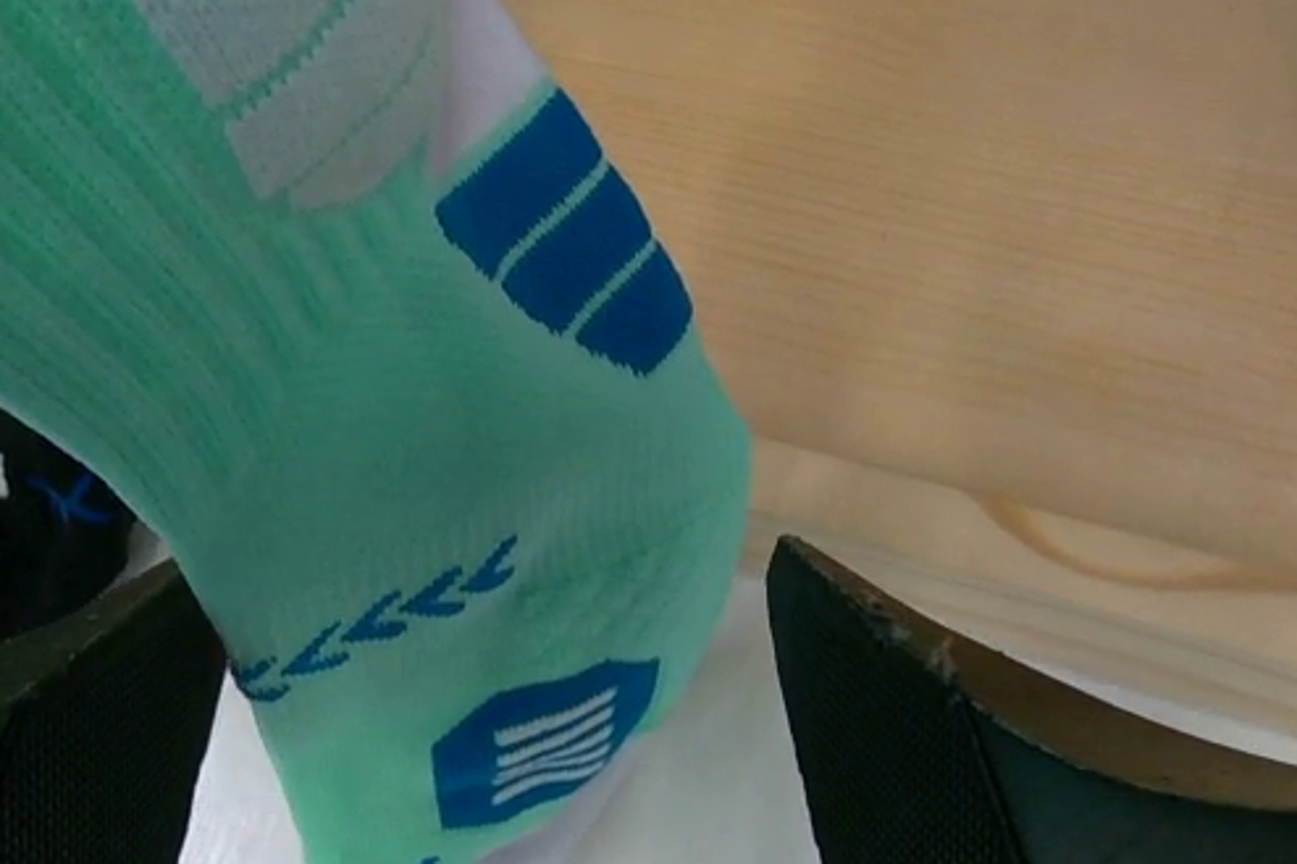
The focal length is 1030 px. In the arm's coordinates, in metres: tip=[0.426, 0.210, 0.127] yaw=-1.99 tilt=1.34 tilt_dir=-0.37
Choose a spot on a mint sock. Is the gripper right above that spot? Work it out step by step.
Mint sock: pixel (137, 95)
Where the gripper would land: (594, 706)
Error right in the image ~ -0.006 m
Error up in the image ~ 0.004 m
Image right, in the arm's axes = (cos(yaw), sin(yaw)) = (cos(-1.99), sin(-1.99)) = (-0.407, -0.913)
Image up, in the arm's axes = (-sin(yaw), cos(yaw)) = (0.913, -0.407)
Move = error right * image right + error up * image up = -0.006 * (-0.407, -0.913) + 0.004 * (0.913, -0.407) = (0.006, 0.004) m
Goal = tip + move = (0.426, 0.210) + (0.006, 0.004) = (0.432, 0.214) m
Distance to move = sqrt(0.006**2 + 0.004**2) = 0.007 m
Lined up (within 0.02 m)? 0.007 < 0.02, so yes
